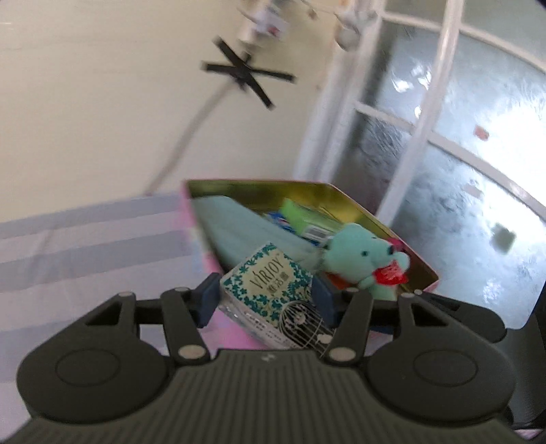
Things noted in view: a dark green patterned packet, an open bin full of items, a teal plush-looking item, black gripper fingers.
(1) What's the depth of the pink box @ x=342, y=197 in this frame? (Unit: mm) Leave out the unit.
Solution: 447
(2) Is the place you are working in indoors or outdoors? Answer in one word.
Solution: Indoors
(3) Which one is farther, camera-wise: the point @ x=239, y=232 or the green packet @ x=307, y=219?
Solution: green packet
(4) I need the actual distance from the point @ x=239, y=232 to the spot at pixel x=368, y=130, not the on-screen one. (Unit: mm) Leave out the unit.
Solution: 426
(5) Looking at this photo, what's the depth of the point @ x=358, y=260? (Unit: mm) Leave out the unit.
Solution: 253
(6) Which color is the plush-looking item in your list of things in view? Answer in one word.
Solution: Teal
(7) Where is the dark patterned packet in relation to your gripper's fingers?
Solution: The dark patterned packet is between your gripper's fingers.
